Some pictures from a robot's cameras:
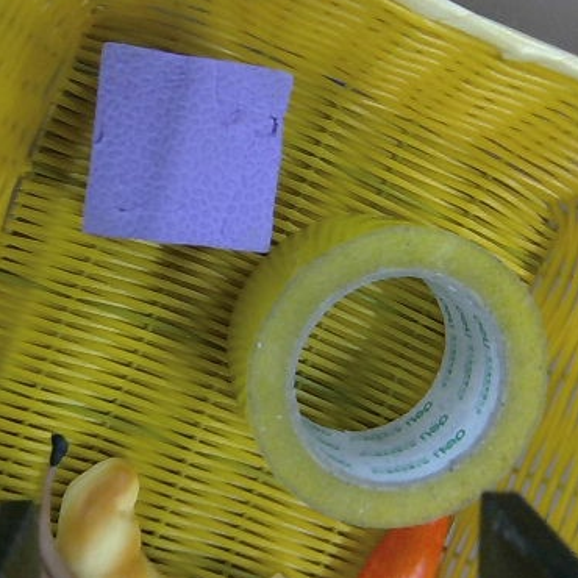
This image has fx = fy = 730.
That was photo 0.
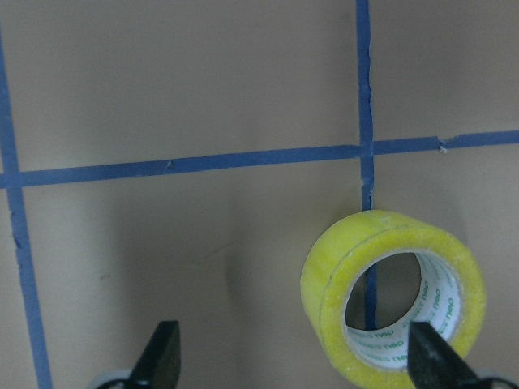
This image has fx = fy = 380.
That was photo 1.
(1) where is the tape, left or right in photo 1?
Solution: right
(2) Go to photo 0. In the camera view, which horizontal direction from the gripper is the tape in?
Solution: right
